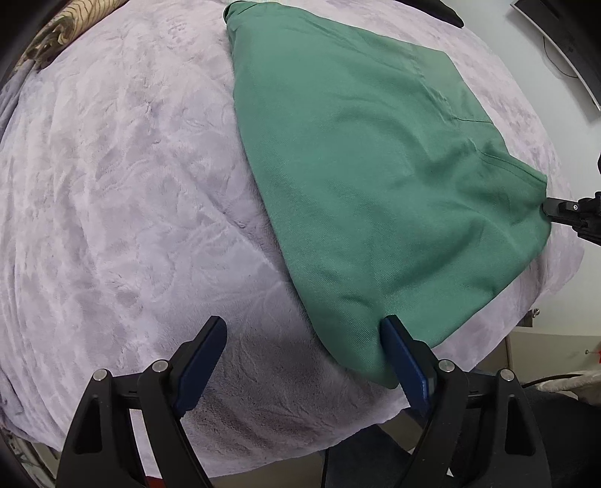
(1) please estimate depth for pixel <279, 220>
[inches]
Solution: roughly 5.0 inches
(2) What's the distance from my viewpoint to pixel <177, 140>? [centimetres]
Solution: roughly 15.3 centimetres
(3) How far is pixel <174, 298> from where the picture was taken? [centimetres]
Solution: roughly 13.3 centimetres
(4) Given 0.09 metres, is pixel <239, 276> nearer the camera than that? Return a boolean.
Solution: false
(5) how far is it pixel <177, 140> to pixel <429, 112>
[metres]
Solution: roughly 0.211 metres
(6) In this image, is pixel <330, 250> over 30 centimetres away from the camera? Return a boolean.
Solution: false
